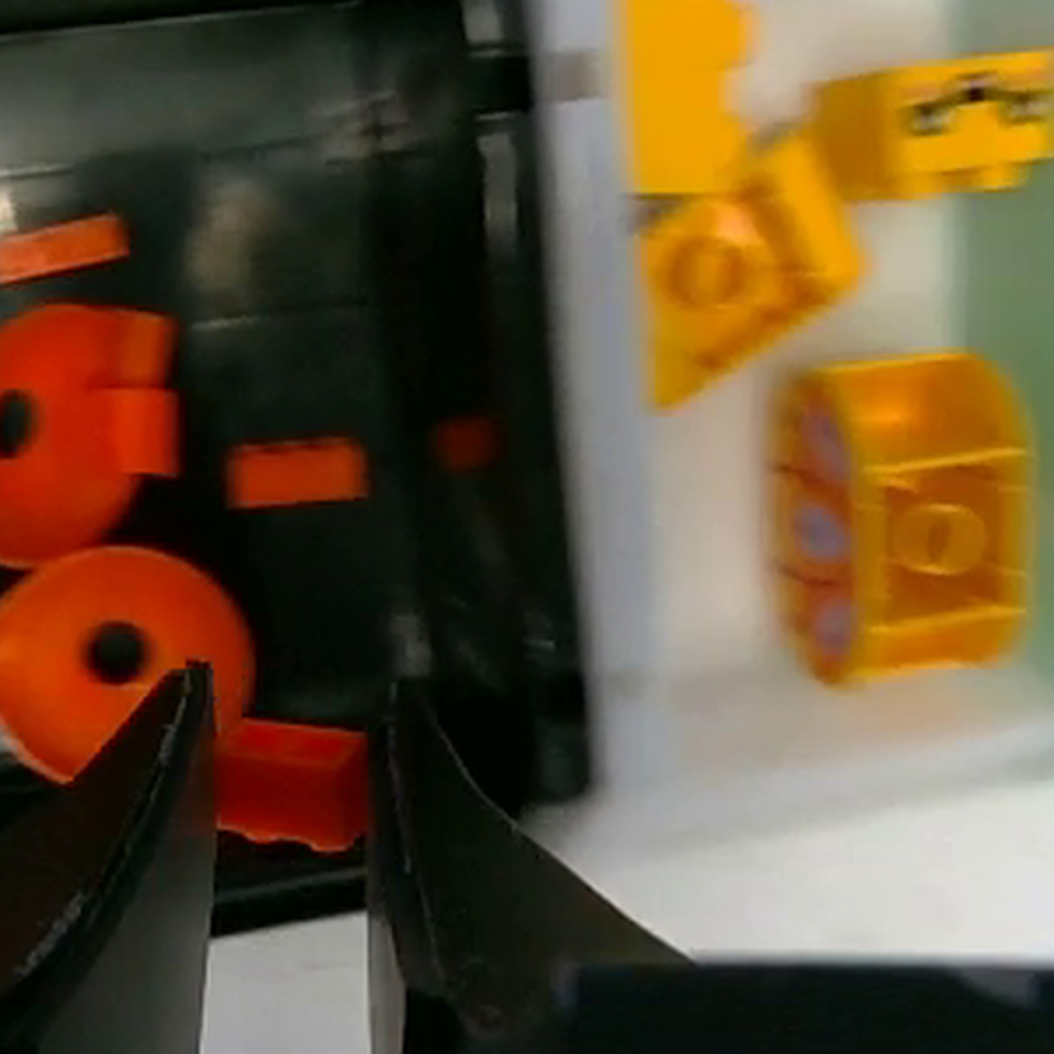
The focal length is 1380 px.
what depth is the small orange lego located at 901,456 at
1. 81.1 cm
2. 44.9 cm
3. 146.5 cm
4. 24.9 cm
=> 4. 24.9 cm
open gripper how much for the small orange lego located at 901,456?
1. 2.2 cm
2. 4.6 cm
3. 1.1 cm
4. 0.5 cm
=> 2. 4.6 cm
